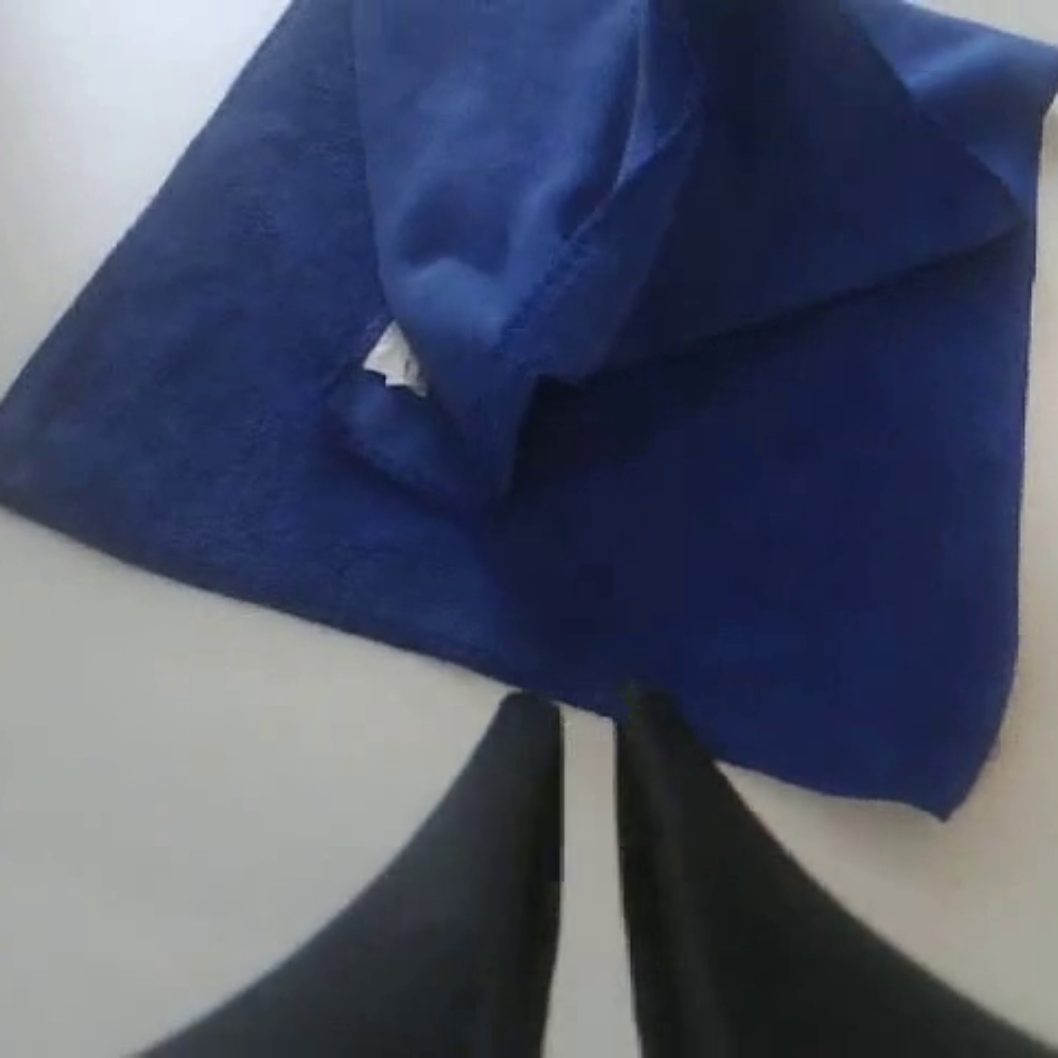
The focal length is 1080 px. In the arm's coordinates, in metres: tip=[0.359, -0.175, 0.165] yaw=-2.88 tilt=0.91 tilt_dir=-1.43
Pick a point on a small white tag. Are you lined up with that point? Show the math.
Small white tag: at (393, 360)
Where the gripper would land if it went straight down: (479, 958)
Error right in the image ≈ -0.034 m
Error up in the image ≈ 0.161 m
Image right, in the arm's axes = (cos(yaw), sin(yaw)) = (cos(-2.88), sin(-2.88)) = (-0.966, -0.259)
Image up, in the arm's axes = (-sin(yaw), cos(yaw)) = (0.259, -0.966)
Move = error right * image right + error up * image up = -0.034 * (-0.966, -0.259) + 0.161 * (0.259, -0.966) = (0.075, -0.147) m
New position = tip + move = (0.359, -0.175) + (0.075, -0.147) = (0.434, -0.322) m
Distance to move = sqrt(0.075^2 + (-0.147)^2) = 0.165 m
Lined up (within 0.02 m)? 0.165 >= 0.02, so no
